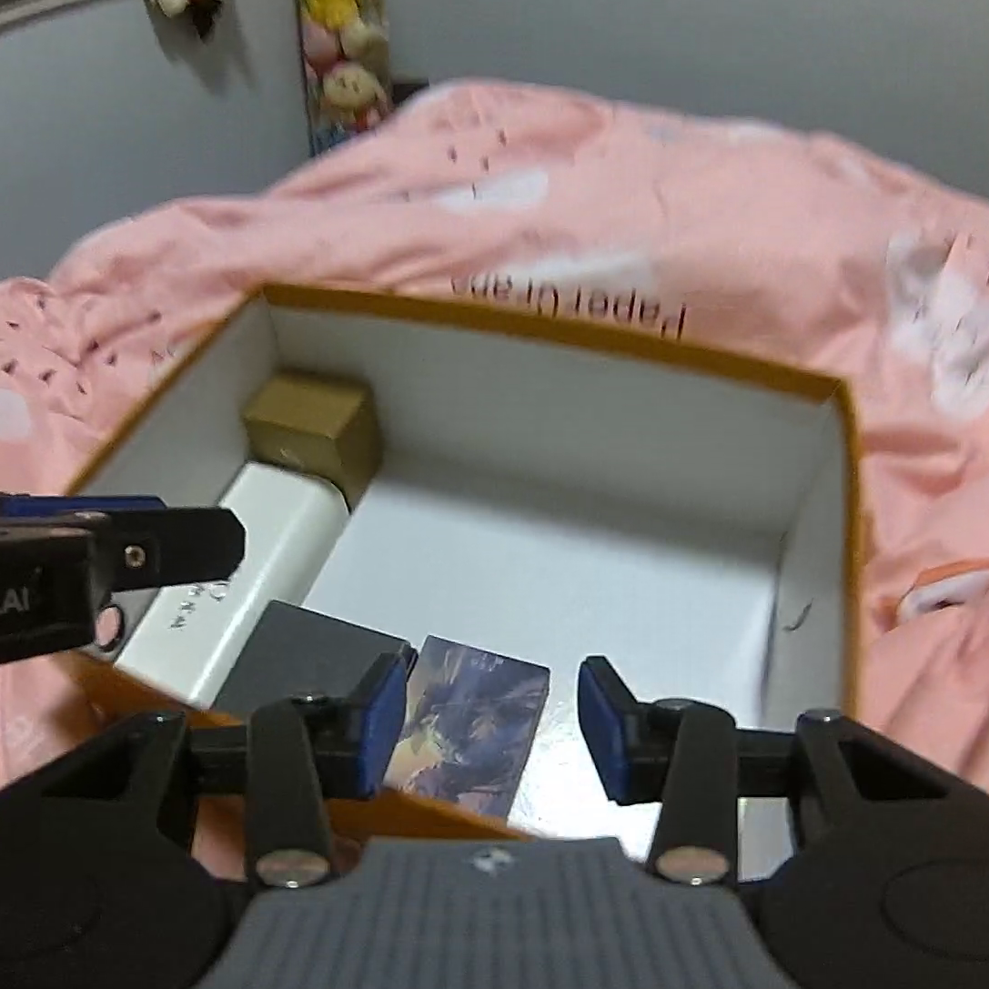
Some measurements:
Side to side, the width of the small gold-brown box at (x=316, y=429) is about eight centimetres.
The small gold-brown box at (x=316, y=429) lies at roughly thirty-four centimetres from the camera.
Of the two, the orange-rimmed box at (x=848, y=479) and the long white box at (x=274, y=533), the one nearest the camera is the orange-rimmed box.
